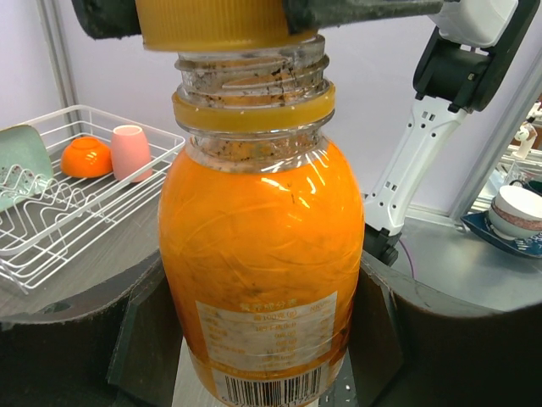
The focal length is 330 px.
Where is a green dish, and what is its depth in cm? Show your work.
Pixel: (21, 153)
Opposite edges: (26, 125), (26, 197)
Size in pixels = 197 - 125 = 72 px
Real size ≈ 13.6 cm
Distance = focal length * real size / size in pixels = 330 * 13.6 / 72 = 62.3 cm
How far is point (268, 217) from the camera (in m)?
0.080
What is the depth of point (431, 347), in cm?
6.2
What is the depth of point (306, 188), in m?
0.084
